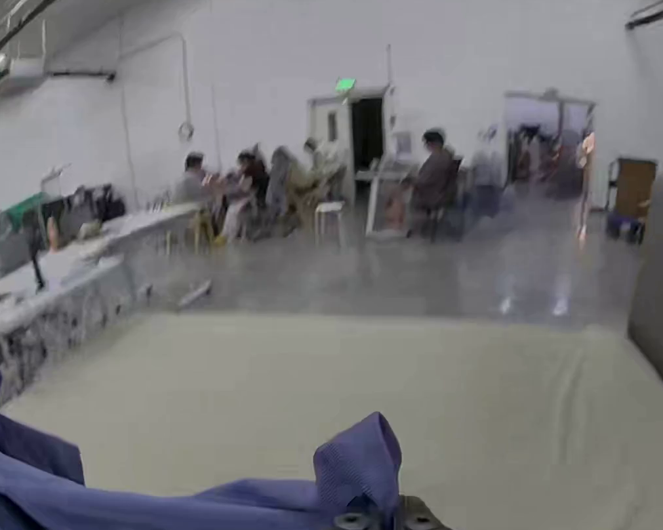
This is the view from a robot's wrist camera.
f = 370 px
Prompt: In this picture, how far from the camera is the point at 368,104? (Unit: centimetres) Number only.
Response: 643.3

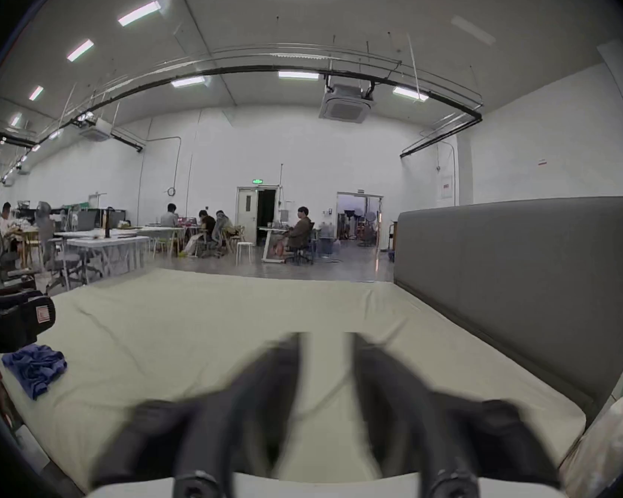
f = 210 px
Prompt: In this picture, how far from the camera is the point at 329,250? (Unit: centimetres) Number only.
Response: 631.2

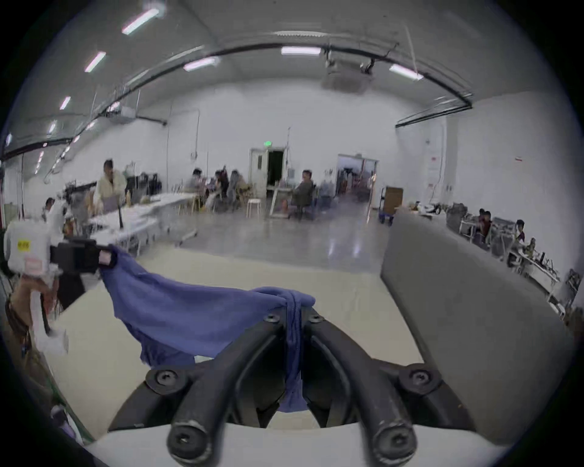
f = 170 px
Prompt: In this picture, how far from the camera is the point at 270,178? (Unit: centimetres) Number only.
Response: 668.3

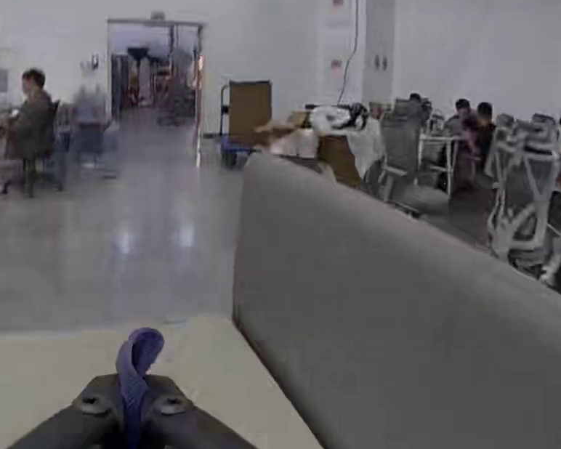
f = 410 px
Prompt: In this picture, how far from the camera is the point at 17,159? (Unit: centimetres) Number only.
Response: 335.6

